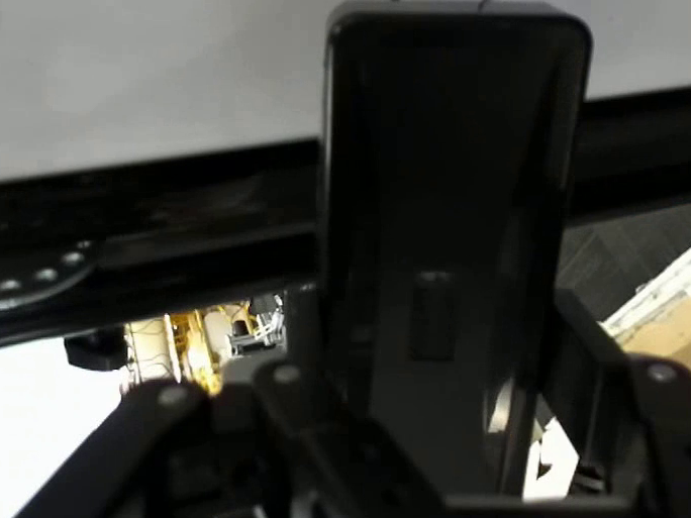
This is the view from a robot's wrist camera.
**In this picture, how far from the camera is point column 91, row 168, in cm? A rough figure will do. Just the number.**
23

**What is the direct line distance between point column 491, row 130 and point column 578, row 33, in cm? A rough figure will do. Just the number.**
2

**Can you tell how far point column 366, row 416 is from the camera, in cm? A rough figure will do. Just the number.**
16

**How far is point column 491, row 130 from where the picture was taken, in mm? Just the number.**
143

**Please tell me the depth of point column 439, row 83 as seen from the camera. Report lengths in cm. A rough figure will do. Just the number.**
14

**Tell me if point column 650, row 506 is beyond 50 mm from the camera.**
yep

